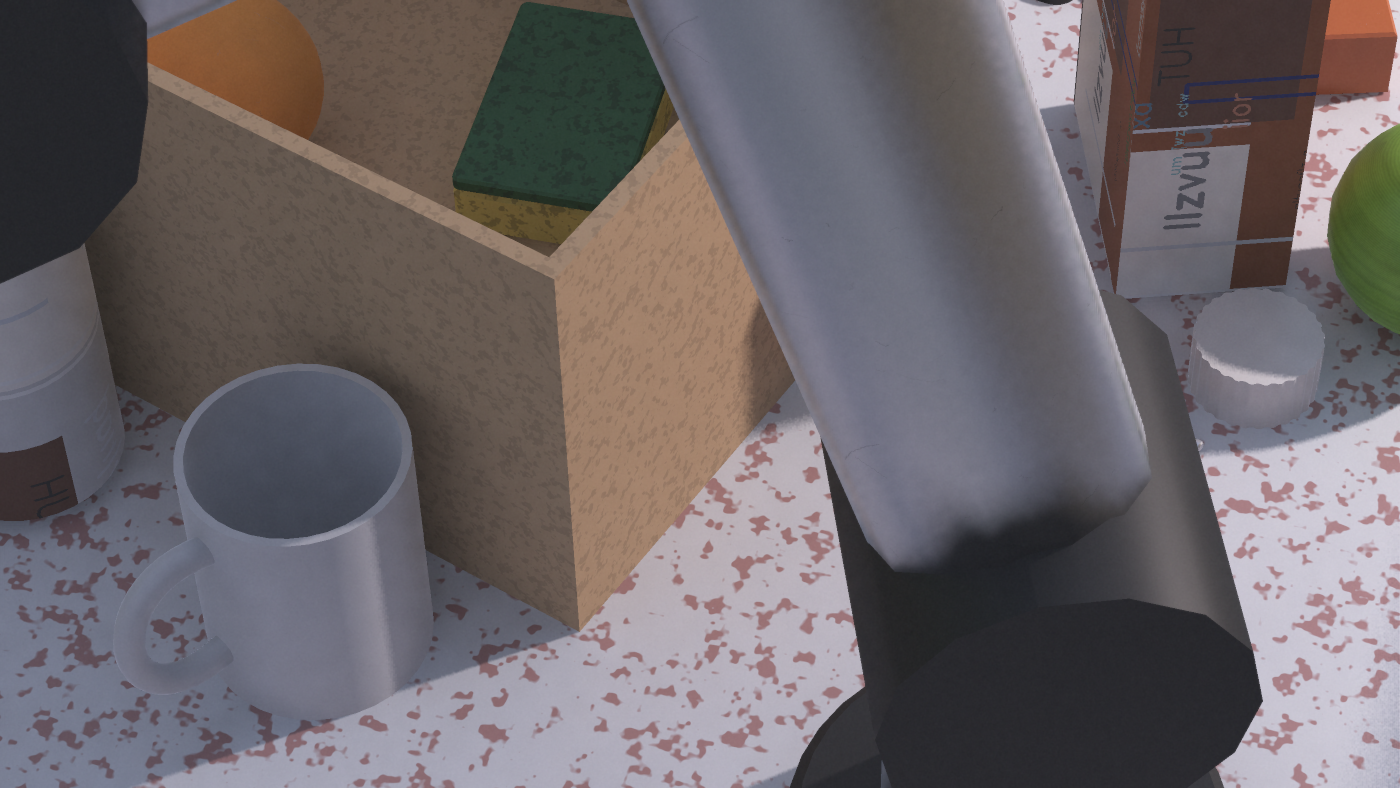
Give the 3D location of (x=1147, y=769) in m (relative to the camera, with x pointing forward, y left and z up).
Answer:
(0.954, -0.121, -0.101)

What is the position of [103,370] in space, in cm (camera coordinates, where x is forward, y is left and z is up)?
(117.2, 19.8, 0.8)

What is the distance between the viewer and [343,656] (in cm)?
111.6

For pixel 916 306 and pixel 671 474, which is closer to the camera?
pixel 916 306

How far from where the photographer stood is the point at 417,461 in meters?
1.147

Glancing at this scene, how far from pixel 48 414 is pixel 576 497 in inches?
7.11

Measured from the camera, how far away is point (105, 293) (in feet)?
3.917

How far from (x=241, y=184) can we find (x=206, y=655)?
15.1 cm

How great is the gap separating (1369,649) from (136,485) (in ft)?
1.366

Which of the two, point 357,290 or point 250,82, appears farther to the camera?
point 250,82

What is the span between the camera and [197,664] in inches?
44.12

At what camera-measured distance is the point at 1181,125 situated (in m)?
1.187

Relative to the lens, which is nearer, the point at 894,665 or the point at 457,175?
the point at 894,665

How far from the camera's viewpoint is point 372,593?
1101mm

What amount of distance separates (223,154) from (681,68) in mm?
341

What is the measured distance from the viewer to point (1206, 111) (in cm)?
118.3

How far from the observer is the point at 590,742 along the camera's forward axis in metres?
1.130
